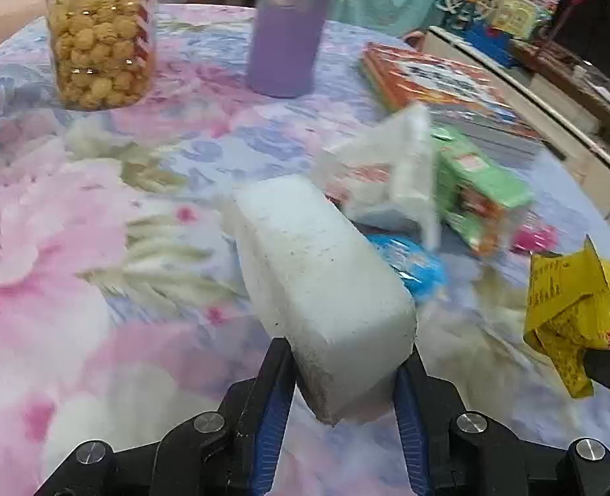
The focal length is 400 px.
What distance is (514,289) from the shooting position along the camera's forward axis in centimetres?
21.7

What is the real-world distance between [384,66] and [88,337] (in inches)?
13.57

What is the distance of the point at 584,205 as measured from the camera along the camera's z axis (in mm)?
322

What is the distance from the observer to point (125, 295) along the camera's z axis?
168 mm

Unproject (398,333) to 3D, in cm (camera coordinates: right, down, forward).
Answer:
(2.1, 2.0, 9.0)

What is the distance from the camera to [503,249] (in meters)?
0.236

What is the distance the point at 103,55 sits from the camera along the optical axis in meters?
0.246

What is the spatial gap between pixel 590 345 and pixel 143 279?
19.3 centimetres

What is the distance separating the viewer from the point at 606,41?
1.008m

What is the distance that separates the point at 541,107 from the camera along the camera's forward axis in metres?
1.187

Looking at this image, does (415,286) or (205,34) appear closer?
(415,286)

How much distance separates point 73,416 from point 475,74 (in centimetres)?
50.3

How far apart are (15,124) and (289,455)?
30.2 cm

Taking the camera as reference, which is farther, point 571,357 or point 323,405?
point 571,357

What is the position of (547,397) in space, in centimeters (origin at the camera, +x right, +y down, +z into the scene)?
(12.2, 7.7, 16.8)

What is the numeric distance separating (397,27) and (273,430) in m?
1.879

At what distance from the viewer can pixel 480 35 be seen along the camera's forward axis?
1.451 m

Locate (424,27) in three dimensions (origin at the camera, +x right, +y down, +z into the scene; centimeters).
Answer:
(53.9, -103.5, 161.9)

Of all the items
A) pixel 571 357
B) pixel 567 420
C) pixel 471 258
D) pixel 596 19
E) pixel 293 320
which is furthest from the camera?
pixel 596 19

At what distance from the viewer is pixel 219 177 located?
24.4 centimetres

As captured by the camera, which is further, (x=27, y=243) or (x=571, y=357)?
(x=27, y=243)

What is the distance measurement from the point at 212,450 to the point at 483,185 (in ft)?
0.665

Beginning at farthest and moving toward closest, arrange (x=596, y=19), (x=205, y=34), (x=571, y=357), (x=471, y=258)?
1. (x=596, y=19)
2. (x=205, y=34)
3. (x=471, y=258)
4. (x=571, y=357)
